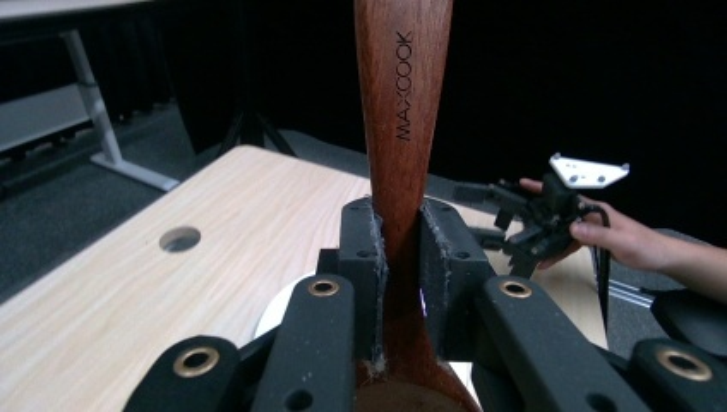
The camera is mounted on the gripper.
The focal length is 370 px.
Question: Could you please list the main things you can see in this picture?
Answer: Gripper, wooden utensil, table, hand, black device

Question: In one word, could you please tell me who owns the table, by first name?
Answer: Unknown

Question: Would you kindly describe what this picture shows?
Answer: A black robotic gripper holds a dark wooden utensil over a light wooden table, while a person's hand holds a black mechanical device on the right.

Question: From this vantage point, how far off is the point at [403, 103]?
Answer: about 8.3 cm

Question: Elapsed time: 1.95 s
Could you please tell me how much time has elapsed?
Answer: 1.95 seconds

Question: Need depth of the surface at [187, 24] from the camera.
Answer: about 134.7 cm

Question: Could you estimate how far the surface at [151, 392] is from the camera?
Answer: about 4.9 cm

